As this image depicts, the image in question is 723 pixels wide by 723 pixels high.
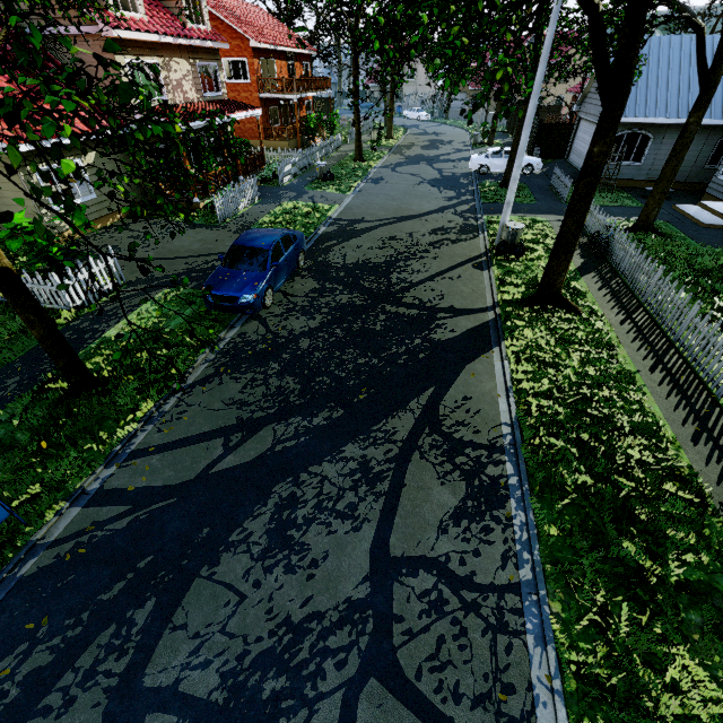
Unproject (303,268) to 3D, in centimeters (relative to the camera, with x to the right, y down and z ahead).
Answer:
(-203, -325, 1261)

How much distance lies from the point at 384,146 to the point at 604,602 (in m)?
36.7

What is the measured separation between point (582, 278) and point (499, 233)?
3477 mm

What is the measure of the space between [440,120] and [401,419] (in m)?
57.1

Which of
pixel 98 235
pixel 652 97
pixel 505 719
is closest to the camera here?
pixel 505 719

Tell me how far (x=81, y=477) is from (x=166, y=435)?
137 cm

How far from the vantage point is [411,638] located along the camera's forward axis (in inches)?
171

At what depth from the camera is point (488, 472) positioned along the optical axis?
20.3 ft

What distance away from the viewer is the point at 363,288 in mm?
11406

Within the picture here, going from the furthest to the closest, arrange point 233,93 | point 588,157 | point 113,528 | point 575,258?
point 233,93 → point 575,258 → point 588,157 → point 113,528

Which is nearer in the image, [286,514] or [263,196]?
[286,514]

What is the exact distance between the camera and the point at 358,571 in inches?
195

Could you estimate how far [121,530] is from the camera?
17.6ft

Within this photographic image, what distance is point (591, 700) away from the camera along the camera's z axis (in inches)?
155

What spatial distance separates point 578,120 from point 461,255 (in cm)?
1877

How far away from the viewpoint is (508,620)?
451cm

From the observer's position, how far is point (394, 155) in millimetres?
29906

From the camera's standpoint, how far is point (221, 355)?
873 cm

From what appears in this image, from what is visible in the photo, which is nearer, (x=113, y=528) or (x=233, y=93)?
(x=113, y=528)

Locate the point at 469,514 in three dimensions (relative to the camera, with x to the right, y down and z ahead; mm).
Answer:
(1668, 2367, 5590)

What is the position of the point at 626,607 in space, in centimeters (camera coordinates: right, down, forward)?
(336, 312, 459)

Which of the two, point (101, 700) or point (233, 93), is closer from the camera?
point (101, 700)

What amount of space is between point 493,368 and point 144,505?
7322 mm
